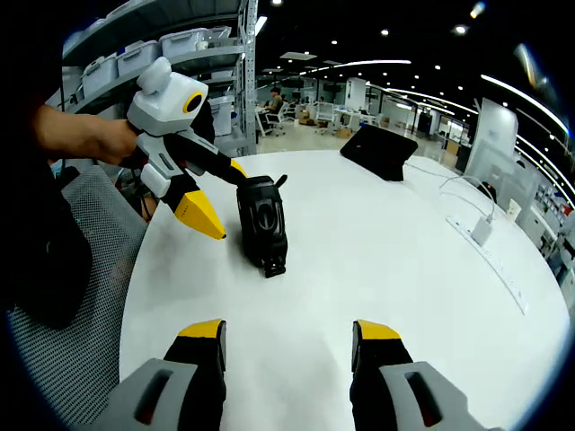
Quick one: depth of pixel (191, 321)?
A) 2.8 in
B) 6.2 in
B
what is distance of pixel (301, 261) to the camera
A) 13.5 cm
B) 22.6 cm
B
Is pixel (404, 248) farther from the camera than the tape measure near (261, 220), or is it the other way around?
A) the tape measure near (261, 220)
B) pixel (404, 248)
B
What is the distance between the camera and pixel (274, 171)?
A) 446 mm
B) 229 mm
A
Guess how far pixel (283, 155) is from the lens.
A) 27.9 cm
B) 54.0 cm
B
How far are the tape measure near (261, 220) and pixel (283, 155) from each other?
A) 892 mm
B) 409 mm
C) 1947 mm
B
